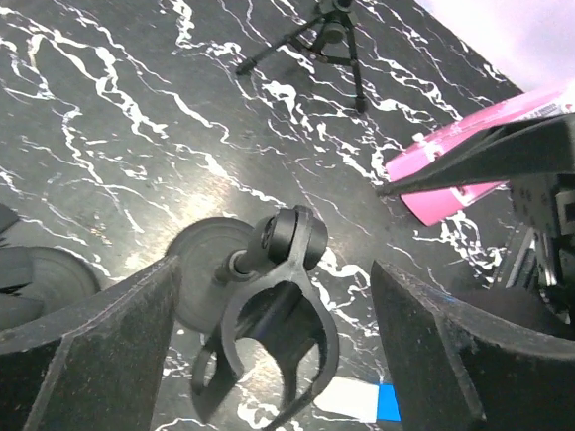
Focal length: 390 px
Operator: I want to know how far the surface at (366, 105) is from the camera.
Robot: 48.2 cm.
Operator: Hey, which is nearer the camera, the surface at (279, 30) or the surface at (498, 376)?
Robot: The surface at (498, 376).
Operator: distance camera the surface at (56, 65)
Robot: 38.4 cm.
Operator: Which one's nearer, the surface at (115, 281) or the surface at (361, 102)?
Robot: The surface at (115, 281).
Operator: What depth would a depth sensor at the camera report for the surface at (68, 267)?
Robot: 33.3 cm.
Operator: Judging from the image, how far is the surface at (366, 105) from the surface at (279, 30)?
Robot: 14.1 cm.
